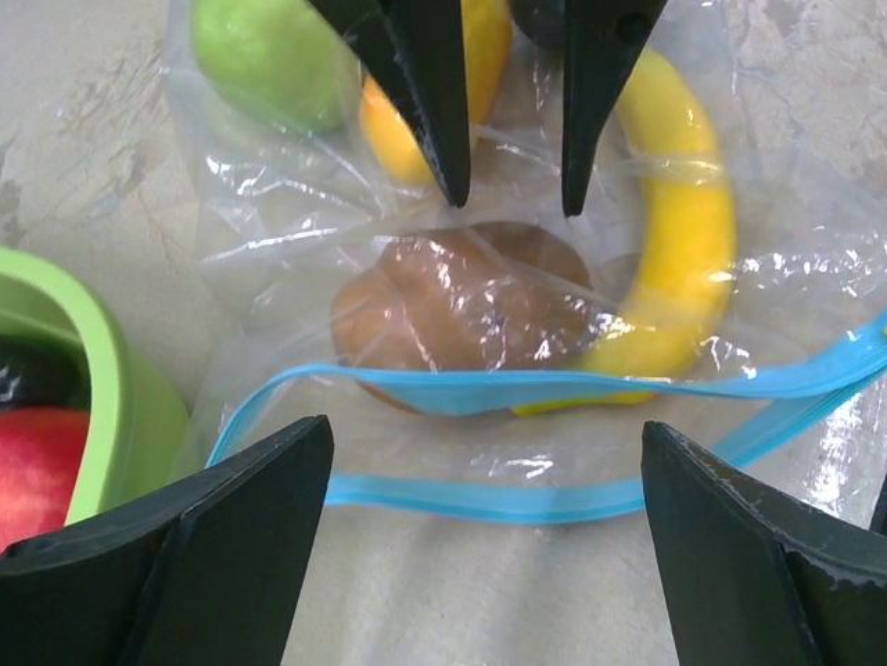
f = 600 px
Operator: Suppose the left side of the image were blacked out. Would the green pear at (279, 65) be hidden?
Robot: Yes.
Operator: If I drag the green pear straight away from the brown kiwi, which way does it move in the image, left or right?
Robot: Left.
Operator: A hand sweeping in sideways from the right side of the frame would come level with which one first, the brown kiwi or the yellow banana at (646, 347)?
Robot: The yellow banana.
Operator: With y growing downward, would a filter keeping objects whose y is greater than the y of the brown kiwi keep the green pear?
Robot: No.
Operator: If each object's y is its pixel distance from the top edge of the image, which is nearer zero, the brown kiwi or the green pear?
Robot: The green pear.
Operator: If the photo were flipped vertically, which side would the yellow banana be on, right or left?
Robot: Right.
